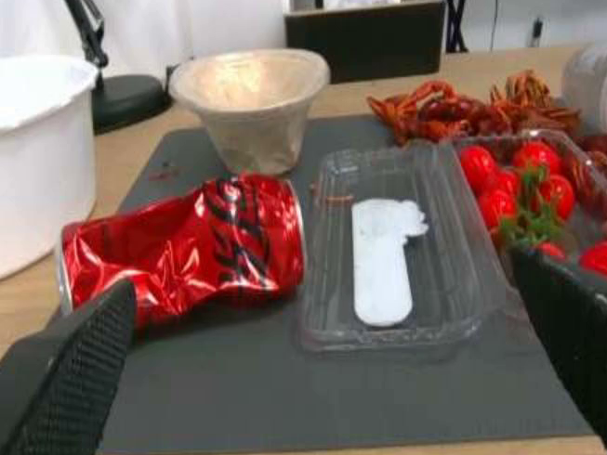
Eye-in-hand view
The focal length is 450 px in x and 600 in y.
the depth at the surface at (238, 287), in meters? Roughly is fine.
0.26 m
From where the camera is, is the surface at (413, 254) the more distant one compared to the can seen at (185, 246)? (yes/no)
yes
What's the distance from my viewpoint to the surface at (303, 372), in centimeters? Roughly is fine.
24 cm
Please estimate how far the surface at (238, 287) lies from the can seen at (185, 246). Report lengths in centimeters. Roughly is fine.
4 cm
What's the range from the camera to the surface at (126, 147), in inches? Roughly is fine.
21 in
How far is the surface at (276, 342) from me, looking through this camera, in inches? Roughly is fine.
10 in
